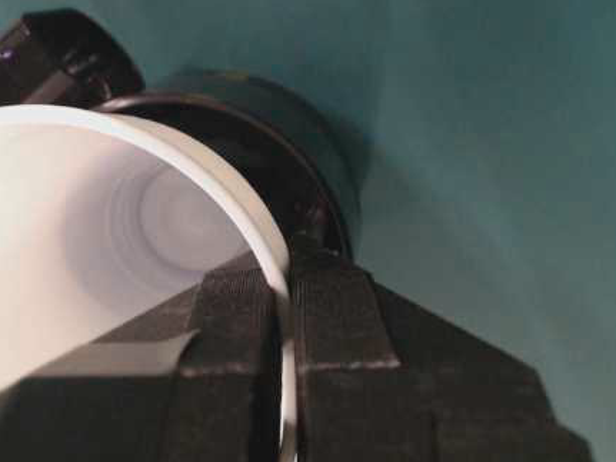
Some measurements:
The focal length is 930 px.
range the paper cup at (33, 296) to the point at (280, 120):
61mm
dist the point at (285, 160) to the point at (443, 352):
97mm
